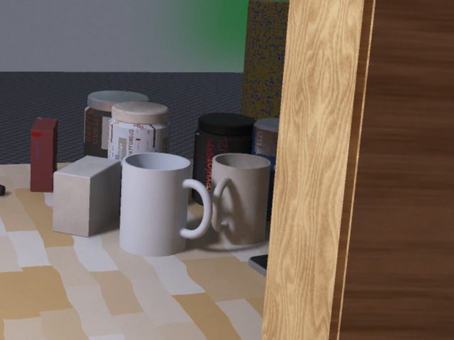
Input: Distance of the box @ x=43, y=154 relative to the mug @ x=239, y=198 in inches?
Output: 11.8 inches
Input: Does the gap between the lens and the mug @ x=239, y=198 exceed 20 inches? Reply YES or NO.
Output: YES
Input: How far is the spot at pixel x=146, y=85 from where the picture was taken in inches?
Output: 210.3 inches
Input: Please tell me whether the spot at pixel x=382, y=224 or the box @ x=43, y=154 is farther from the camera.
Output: the box @ x=43, y=154
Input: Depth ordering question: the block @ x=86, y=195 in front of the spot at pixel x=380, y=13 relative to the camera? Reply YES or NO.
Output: NO
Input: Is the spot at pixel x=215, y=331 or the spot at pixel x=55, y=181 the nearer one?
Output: the spot at pixel x=215, y=331
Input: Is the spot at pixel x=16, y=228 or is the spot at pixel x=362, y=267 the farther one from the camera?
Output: the spot at pixel x=16, y=228
